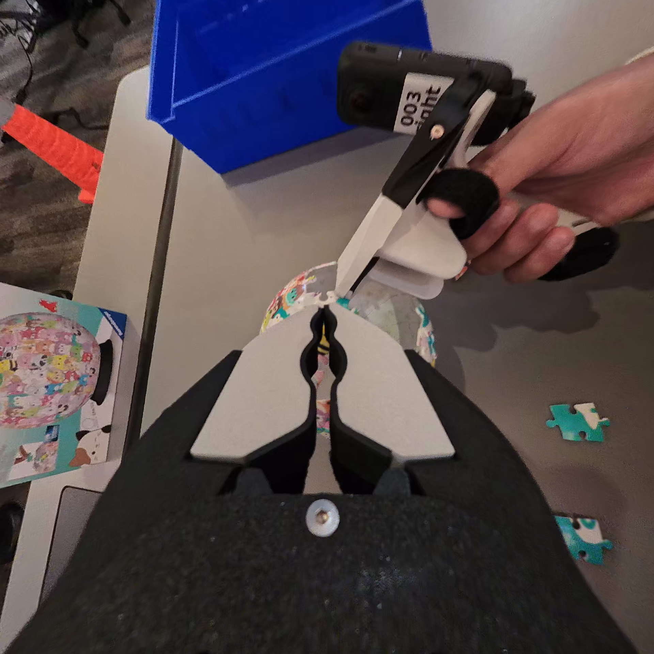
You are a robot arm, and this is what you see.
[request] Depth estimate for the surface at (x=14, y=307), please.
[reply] Close to 0.275 m.
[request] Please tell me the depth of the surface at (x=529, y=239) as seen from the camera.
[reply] Close to 0.154 m.
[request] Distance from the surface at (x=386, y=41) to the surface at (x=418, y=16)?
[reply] Around 0.028 m.
